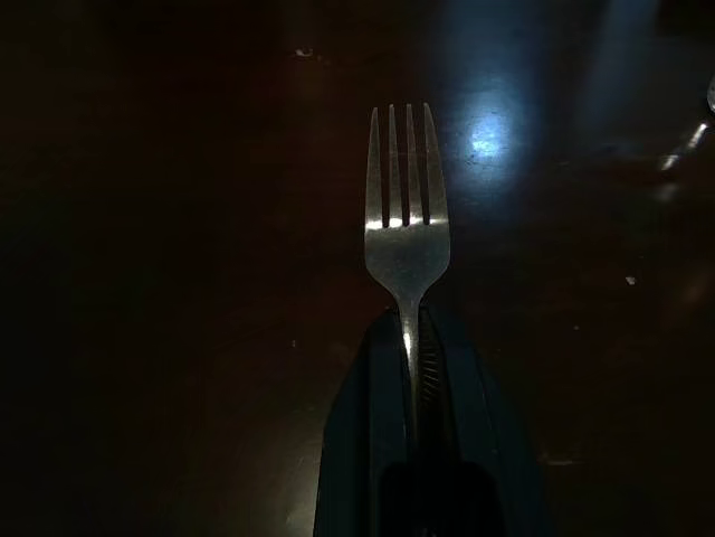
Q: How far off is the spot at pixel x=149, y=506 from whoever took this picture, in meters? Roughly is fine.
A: The spot at pixel x=149, y=506 sits about 0.13 meters away.
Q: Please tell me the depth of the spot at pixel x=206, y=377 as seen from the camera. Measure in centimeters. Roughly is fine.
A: That's 16 centimeters.
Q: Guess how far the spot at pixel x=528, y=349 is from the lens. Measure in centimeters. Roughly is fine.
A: It's 16 centimeters away.
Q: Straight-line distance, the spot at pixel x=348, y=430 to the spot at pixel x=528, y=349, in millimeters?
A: Looks like 110 millimeters.
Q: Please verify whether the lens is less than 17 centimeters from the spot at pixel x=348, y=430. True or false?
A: true
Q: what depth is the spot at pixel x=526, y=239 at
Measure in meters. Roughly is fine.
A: Roughly 0.19 meters from the viewpoint.
